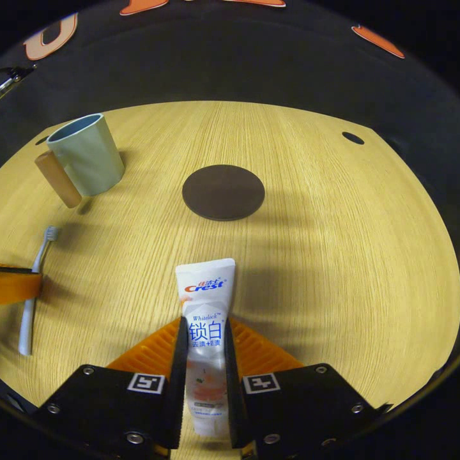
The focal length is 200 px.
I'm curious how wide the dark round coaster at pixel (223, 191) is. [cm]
8.5cm or so.
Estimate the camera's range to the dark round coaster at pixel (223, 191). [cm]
That's 20.3cm.
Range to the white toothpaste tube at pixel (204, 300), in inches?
Somewhere near 5.5in.
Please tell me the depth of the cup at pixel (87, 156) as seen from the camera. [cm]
17.6cm from the camera.
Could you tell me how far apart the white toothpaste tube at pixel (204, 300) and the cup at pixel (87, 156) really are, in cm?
Roughly 19.6cm in a straight line.
